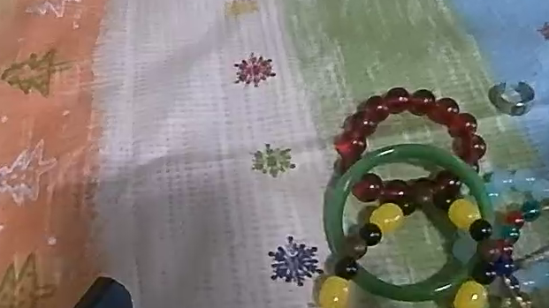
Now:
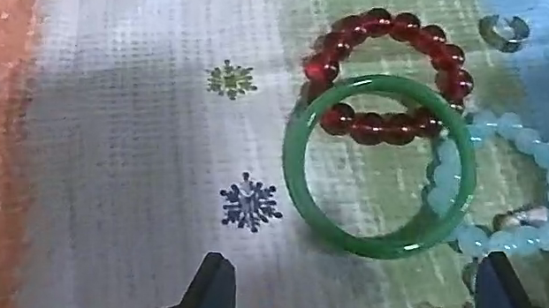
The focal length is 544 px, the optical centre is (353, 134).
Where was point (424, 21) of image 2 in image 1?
[439, 95]
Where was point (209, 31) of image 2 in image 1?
[249, 119]
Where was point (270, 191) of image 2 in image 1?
[312, 251]
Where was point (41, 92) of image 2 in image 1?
[104, 177]
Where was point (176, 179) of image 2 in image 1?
[229, 246]
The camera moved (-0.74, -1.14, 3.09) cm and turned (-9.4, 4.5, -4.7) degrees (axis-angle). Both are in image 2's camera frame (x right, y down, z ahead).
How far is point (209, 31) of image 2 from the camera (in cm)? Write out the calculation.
Match in image 1: (249, 119)
Lens distortion: too large to triangulate
Depth by eye ≈ 23.6 cm
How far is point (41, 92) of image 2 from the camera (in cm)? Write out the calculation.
Match in image 1: (104, 177)
Lens distortion: too large to triangulate
Depth by eye ≈ 20.4 cm
